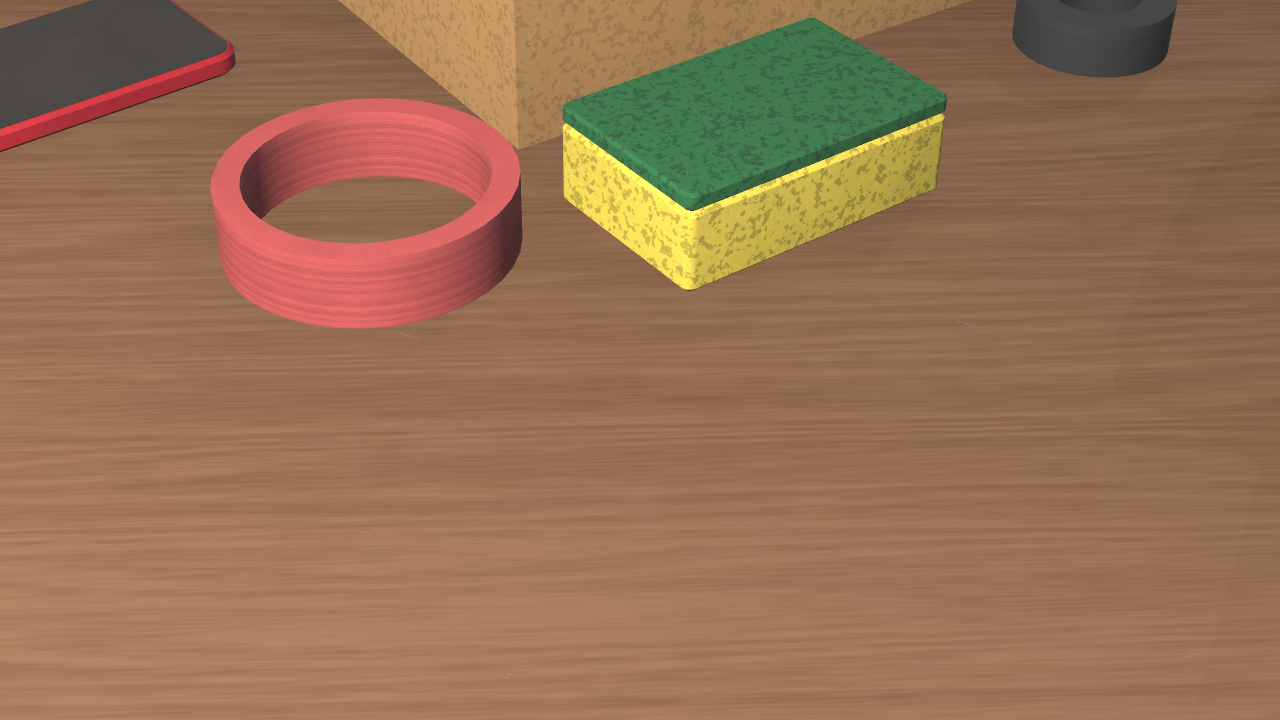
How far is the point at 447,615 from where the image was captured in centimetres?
48.3

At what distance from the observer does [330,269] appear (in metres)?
0.566

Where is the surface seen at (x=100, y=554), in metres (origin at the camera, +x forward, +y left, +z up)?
(0.500, 0.136, -0.049)

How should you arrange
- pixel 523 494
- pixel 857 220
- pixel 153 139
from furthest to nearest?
1. pixel 153 139
2. pixel 857 220
3. pixel 523 494

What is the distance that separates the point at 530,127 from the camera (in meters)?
0.658

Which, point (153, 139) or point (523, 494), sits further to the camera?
point (153, 139)

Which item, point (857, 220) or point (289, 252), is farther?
point (857, 220)

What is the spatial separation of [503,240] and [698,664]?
0.561ft

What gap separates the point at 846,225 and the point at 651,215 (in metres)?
0.068

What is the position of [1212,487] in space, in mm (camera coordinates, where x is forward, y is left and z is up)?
(524, -151, -34)

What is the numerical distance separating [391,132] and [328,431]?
13.3 cm

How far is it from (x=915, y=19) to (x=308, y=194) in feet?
0.798

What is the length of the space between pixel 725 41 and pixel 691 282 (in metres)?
0.132

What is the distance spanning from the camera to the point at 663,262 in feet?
1.955

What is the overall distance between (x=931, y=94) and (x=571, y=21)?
0.390ft

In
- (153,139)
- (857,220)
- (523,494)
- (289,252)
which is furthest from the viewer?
(153,139)

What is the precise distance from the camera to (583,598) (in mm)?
489

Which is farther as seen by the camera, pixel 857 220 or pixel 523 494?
pixel 857 220

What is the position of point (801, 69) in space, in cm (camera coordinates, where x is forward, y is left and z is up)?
(63.3, -5.1, 9.3)

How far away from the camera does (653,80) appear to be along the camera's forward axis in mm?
626

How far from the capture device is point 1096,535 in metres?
0.509

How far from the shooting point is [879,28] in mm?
729

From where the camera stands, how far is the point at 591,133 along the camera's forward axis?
0.604 meters
